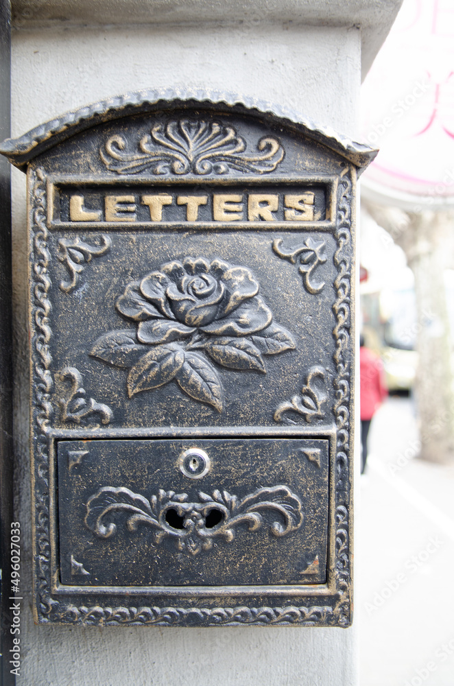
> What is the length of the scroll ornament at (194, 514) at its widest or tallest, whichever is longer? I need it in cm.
approx. 17.8 cm
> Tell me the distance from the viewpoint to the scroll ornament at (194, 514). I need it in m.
approx. 0.450 m
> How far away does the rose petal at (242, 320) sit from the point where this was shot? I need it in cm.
approx. 44.8 cm
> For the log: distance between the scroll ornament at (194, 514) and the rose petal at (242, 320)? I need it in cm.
approx. 16.5 cm
